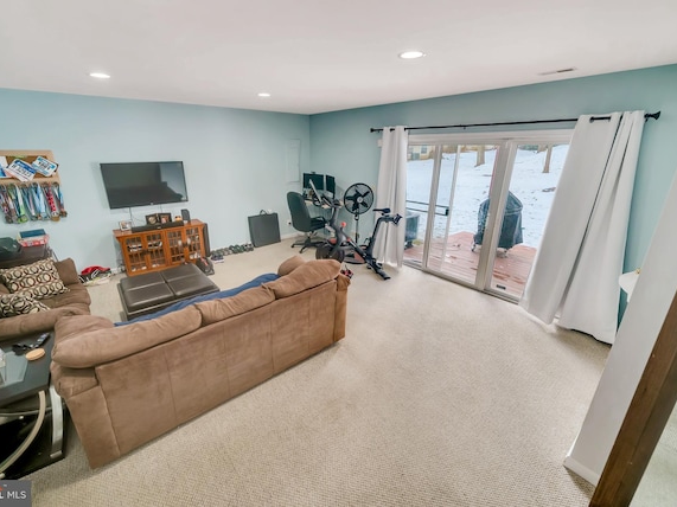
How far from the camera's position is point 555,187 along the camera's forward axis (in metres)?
2.91

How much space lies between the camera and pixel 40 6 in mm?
1190

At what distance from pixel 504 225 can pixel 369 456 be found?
9.47ft

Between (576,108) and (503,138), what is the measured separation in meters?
0.62

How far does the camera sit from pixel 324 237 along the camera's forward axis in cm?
567

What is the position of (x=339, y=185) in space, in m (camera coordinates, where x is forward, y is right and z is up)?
(5.16, 0.00, 1.20)

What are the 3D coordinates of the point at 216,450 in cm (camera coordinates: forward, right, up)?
(166, -71, -114)

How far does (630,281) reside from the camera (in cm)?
212

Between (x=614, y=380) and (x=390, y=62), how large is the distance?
2.23 m

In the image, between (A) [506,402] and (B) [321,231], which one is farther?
(B) [321,231]

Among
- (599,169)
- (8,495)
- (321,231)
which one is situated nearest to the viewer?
(8,495)

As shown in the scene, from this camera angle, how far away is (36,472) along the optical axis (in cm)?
149

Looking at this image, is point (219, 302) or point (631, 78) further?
point (631, 78)

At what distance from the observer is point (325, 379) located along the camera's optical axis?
2.21 metres

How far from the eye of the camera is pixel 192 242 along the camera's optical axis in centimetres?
424

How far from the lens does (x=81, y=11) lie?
1234 millimetres

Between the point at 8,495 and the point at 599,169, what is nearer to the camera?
the point at 8,495

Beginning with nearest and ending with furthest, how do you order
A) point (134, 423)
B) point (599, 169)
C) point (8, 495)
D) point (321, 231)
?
point (8, 495) < point (134, 423) < point (599, 169) < point (321, 231)

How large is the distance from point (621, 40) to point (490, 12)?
0.98 metres

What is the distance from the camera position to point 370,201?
4.35 m

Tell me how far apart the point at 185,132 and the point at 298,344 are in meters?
3.59

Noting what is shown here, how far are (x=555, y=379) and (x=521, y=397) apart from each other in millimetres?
413

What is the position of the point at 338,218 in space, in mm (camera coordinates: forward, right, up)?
(5304, -17, 633)
